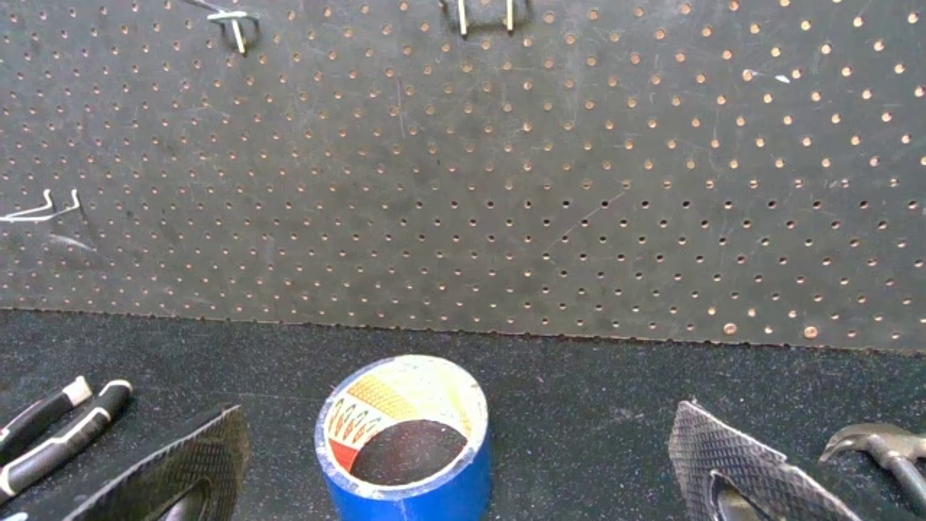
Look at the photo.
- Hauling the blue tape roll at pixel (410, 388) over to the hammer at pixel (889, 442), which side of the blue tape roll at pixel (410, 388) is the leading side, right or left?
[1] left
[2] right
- [2] right
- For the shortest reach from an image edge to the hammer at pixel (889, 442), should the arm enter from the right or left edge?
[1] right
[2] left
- [1] right
